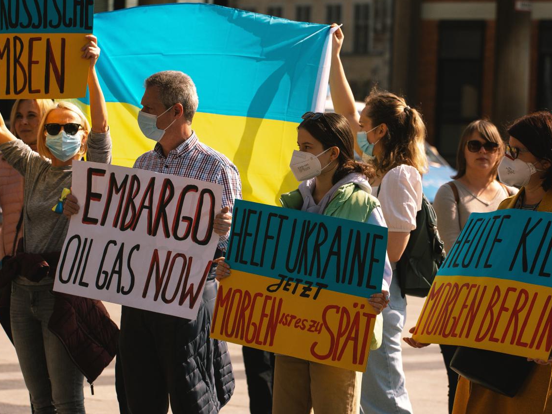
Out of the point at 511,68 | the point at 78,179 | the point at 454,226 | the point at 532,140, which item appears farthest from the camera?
the point at 511,68

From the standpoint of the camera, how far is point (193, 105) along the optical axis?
848 centimetres

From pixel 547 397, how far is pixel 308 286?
120 centimetres

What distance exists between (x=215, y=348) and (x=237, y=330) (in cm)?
83

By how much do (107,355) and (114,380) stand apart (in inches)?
200

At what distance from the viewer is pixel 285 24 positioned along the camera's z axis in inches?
429

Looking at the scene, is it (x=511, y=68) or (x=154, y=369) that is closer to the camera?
(x=154, y=369)

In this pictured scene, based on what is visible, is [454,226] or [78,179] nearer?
[78,179]

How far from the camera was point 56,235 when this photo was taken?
28.8 ft

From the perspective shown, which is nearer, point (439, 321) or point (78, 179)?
point (439, 321)

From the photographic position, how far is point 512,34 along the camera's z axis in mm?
43568

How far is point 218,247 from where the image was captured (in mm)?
8336

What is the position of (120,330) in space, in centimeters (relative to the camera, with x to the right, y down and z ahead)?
(-68, 54, 836)

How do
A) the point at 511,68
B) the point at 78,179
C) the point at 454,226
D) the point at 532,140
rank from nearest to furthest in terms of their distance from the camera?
the point at 532,140 < the point at 78,179 < the point at 454,226 < the point at 511,68

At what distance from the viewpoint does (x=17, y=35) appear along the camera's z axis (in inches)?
359

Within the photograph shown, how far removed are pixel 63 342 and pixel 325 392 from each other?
1.30 m

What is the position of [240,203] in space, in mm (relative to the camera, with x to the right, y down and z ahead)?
(-142, -13, 7746)

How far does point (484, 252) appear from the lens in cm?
713

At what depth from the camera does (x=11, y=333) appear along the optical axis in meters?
8.90

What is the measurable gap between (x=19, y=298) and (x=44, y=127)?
0.81 m

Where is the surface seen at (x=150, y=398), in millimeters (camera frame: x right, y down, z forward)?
(-545, 831, 8289)

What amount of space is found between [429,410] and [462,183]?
2.31 m

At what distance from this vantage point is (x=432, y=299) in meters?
7.34
